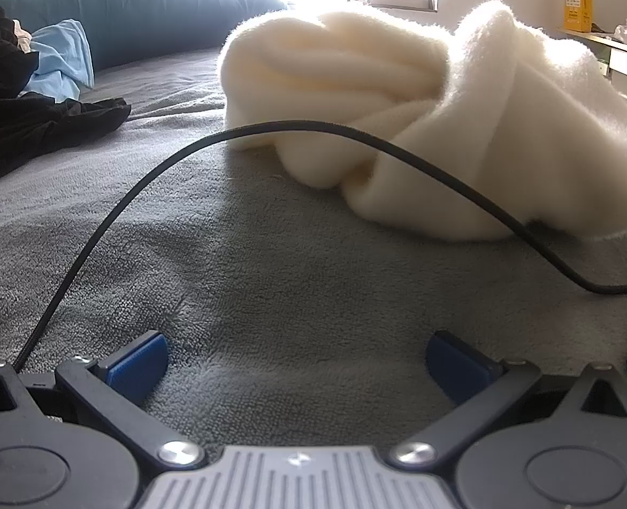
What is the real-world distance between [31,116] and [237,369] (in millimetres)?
398

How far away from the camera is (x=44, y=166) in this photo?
302 millimetres

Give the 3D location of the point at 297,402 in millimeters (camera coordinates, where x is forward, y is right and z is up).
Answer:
(125, -5, -48)

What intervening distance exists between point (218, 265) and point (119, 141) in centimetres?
23.5

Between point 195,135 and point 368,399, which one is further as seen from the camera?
point 195,135

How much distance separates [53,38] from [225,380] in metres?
0.65

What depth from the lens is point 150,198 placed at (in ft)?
0.76

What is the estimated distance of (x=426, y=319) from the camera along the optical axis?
15.5cm

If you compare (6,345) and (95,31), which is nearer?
(6,345)

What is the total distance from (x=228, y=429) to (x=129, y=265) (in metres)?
0.10

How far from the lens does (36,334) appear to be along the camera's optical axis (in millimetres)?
139

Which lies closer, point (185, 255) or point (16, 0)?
point (185, 255)

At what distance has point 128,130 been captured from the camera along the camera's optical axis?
35.9 cm

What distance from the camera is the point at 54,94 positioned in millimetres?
458

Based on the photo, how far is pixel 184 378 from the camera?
0.13m

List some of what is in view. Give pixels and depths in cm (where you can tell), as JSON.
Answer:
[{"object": "crumpled cream fleece garment", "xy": [443, 112]}, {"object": "grey bedspread", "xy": [241, 263], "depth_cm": 18.3}, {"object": "black cable", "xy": [348, 133]}, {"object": "teal bolster", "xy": [145, 6], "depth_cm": 77.3}]

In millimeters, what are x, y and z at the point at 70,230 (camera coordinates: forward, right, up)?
(205, -142, 14)

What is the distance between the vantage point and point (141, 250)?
19.1cm
